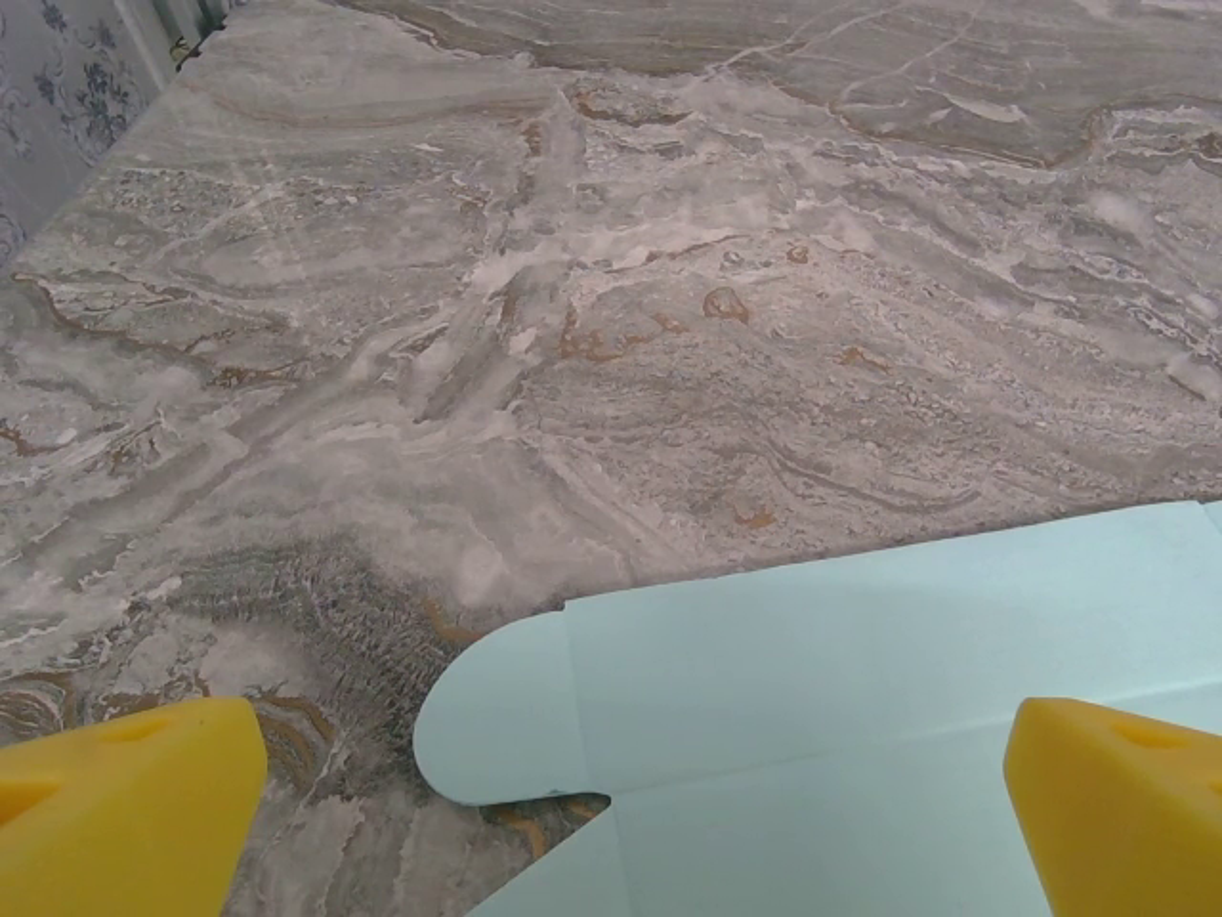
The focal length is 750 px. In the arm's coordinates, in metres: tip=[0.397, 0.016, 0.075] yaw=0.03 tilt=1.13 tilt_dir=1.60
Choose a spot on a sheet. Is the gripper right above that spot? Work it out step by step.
Sheet: pixel (860, 705)
Spot straight below the gripper: (636, 848)
Gap right in the image ≈ 0.046 m
Gap up in the image ≈ 0.026 m
Image right, in the arm's axes = (cos(yaw), sin(yaw)) = (cos(0.03), sin(0.03)) = (1.000, 0.030)
Image up, in the arm's axes = (-sin(yaw), cos(yaw)) = (-0.030, 1.000)
Move = gap right · image right + gap up · image up = 0.046 · (1.000, 0.030) + 0.026 · (-0.030, 1.000) = (0.045, 0.027) m
Goal = tip + move = (0.397, 0.016) + (0.045, 0.027) = (0.442, 0.043) m
Distance to move = √(0.045² + 0.027²) = 0.052 m
Lined up (within 0.02 m)? 0.052 ≥ 0.02, so no
